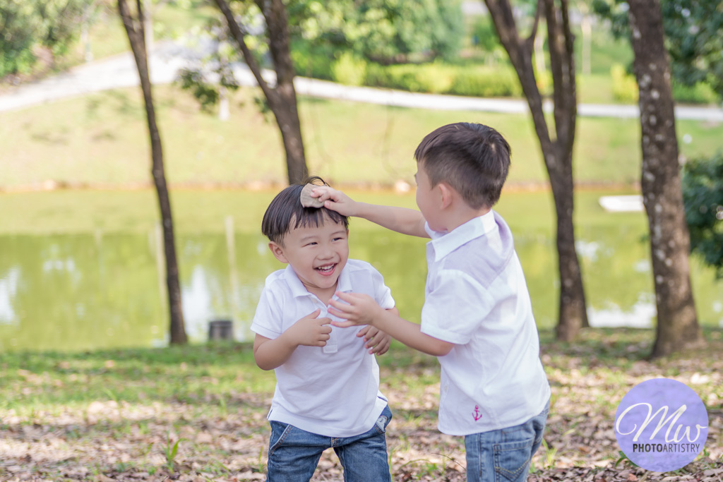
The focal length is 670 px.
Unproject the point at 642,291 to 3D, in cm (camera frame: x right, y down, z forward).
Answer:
(610, 109, 1464)

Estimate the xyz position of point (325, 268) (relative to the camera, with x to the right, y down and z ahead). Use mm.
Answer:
(-141, 107, 2613)

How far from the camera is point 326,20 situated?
39.1 ft

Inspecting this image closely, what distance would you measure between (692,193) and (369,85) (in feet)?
85.3

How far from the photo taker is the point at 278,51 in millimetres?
7984

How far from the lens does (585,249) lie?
1839 centimetres

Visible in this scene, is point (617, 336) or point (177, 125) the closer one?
point (617, 336)

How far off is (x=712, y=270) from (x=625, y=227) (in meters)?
4.65

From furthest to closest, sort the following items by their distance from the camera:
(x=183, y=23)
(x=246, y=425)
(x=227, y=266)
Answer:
(x=183, y=23), (x=227, y=266), (x=246, y=425)

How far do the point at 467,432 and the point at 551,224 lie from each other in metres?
19.9

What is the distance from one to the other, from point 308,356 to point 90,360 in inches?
290

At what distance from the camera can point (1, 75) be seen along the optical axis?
2417 cm

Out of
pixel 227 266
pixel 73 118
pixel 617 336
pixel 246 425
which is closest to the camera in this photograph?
pixel 246 425

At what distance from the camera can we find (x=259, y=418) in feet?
19.2

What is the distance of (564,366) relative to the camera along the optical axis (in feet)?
23.7

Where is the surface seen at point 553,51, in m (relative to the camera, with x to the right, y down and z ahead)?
(2.59, -2.55, 9.07)

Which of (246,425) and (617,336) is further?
(617,336)

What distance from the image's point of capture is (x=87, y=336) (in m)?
11.8

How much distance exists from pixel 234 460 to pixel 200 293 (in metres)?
10.6

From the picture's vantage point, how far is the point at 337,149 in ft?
93.2

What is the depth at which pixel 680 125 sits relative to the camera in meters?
30.0

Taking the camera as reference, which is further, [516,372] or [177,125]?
[177,125]

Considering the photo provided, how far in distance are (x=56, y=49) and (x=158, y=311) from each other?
6880mm
